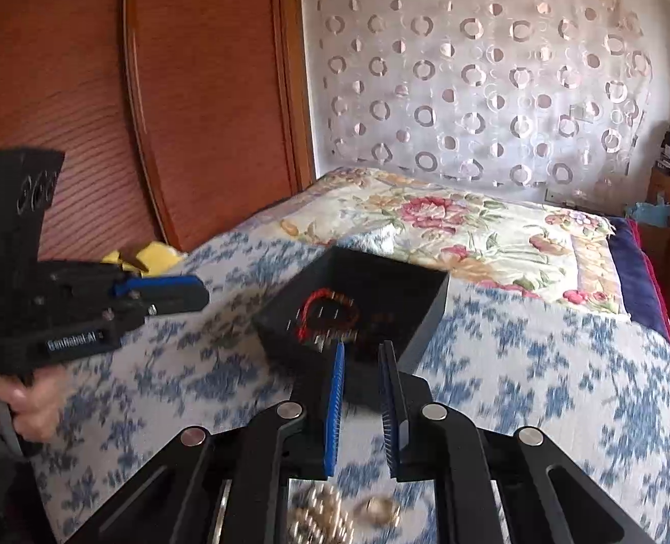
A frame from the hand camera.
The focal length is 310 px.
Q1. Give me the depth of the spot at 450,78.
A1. 1.594 metres

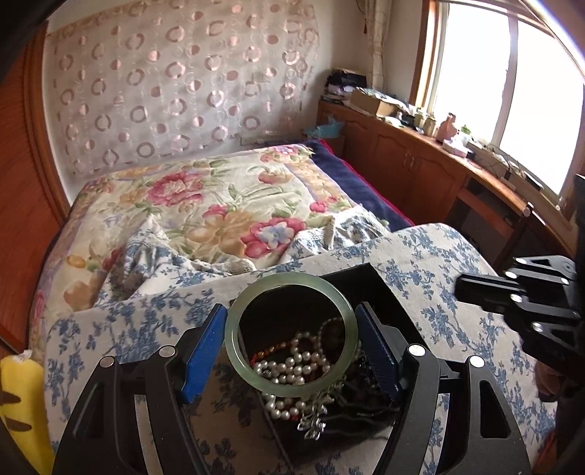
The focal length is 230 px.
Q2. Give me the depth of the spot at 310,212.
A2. 0.813 metres

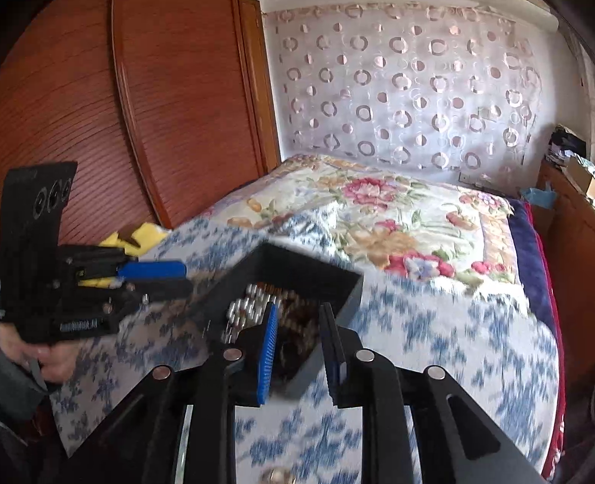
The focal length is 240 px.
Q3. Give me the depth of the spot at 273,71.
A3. 1.811 metres

